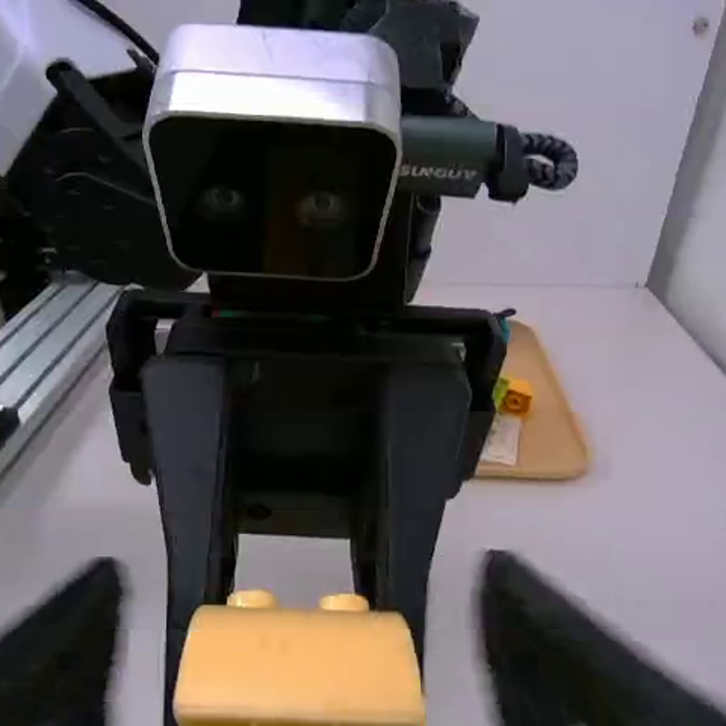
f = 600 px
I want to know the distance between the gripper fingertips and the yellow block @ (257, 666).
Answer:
Roughly 0.8 in.
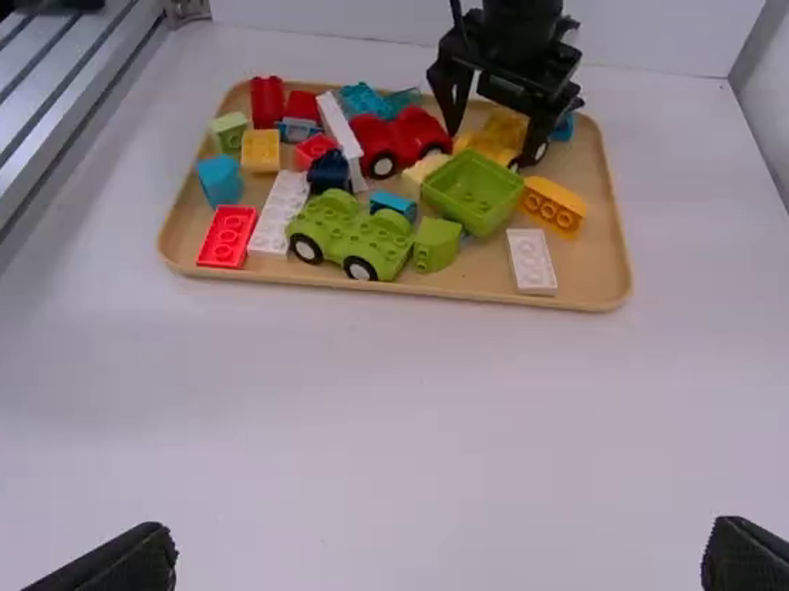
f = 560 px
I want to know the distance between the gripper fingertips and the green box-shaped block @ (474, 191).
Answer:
Roughly 16.5 in.
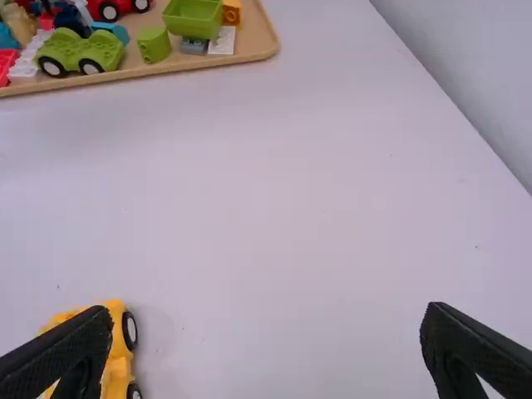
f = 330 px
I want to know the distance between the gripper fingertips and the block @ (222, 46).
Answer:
Roughly 16.1 in.
